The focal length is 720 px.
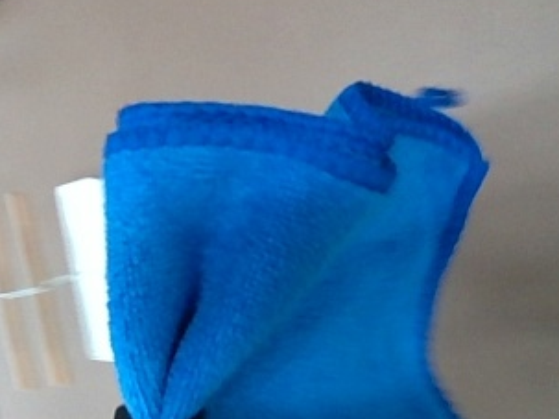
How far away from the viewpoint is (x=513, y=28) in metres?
0.48

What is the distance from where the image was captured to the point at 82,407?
1.02m

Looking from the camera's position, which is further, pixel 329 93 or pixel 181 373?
pixel 329 93

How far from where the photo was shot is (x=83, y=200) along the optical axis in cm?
91.7

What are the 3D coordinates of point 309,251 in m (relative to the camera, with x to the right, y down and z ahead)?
(0.006, 0.009, 0.152)

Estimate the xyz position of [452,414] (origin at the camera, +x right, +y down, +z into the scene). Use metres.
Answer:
(0.040, 0.048, 0.174)

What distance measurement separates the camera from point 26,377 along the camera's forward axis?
1.15 meters

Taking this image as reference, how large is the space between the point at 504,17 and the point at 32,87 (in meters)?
0.72

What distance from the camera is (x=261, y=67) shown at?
65.2cm

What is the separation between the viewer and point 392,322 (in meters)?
0.17

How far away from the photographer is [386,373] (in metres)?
0.17

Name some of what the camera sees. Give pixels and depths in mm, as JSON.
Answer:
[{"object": "towel", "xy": [296, 294], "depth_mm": 153}]

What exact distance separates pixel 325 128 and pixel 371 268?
3.6cm

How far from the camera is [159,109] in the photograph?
15.1 centimetres

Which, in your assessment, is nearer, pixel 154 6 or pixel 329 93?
pixel 329 93

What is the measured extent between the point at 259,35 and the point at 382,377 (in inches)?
20.49

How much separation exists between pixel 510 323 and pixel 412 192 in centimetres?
37.9

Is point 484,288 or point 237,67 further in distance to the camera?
point 237,67
